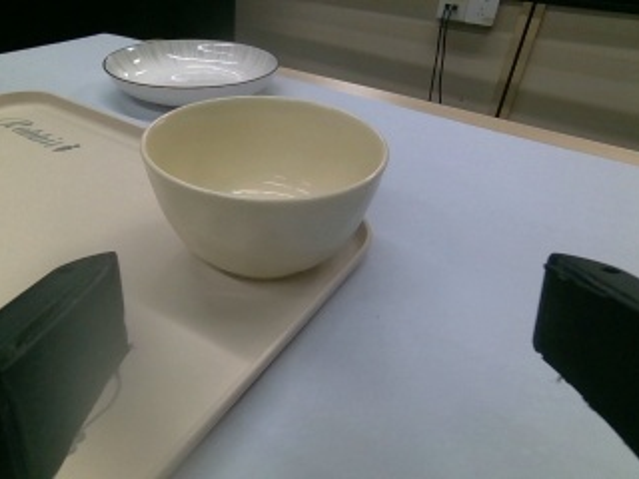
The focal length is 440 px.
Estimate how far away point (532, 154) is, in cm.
36.6
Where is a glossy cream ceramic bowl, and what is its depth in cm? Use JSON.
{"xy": [266, 164], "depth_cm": 27.9}
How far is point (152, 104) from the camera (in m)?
0.426
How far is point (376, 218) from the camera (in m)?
0.283
